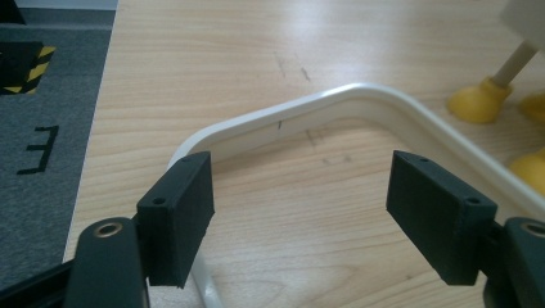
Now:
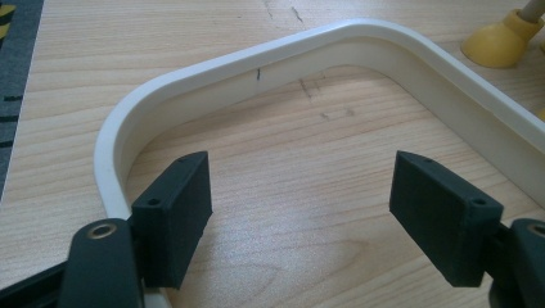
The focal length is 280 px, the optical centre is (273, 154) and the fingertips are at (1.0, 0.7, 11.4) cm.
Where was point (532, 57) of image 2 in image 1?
[509, 114]
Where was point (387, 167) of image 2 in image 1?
[377, 206]
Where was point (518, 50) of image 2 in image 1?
[493, 109]
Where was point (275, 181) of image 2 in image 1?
[283, 214]
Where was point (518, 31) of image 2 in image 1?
[491, 94]
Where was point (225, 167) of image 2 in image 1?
[243, 201]
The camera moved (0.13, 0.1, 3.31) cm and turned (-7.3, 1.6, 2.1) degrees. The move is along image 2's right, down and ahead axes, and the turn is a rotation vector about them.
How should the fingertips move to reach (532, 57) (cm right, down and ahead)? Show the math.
Match in image 1: (509, 114)
Lens distortion: small
Corrected for the turn = (509, 114) rotated by (7.3, -1.6, -2.1) degrees = (500, 69)
Disparity in x = 500 - 532 = -32 px
Pixels from centre = 500 - 273 = 227 px
Depth = (focal length · move right - pixels from centre · move ahead) / disparity = (280 · 0.13 - 227 · 3.31) / (-32) = (36.4 - 751.37) / (-32) = -714.97 / (-32) = 22.3 cm
Right of the camera ≈ 20.8 cm
Down from the camera ≈ -7.8 cm
From the fingertips = (right, down, depth) - fingertips = (20.8, -7.8, 22.3) - (1.0, 0.7, 11.4) = (19.8, -8.5, 10.9) cm
Between the fingers? no
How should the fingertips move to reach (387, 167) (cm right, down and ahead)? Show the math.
Match in image 1: (377, 206)
Lens distortion: small
Corrected for the turn = (377, 206) rotated by (7.3, -1.6, -2.1) degrees = (368, 166)
Disparity in x = 368 - 387 = -19 px
Pixels from centre = 368 - 273 = 95 px
Depth = (focal length · move right - pixels from centre · move ahead) / disparity = (280 · 0.13 - 95 · 3.31) / (-19) = (36.4 - 314.45) / (-19) = -278.05 / (-19) = 14.6 cm
Right of the camera = (x - centre x) · depth / focal length = (387 - 273) · 14.6 / 280 = 5.9 cm
Down from the camera = (y - centre y) · depth / focal length = (167 - 154) · 14.6 / 280 = 0.7 cm
From the fingertips = (right, down, depth) - fingertips = (5.9, 0.7, 14.6) - (1.0, 0.7, 11.4) = (4.9, 0.0, 3.2) cm
Between the fingers? no
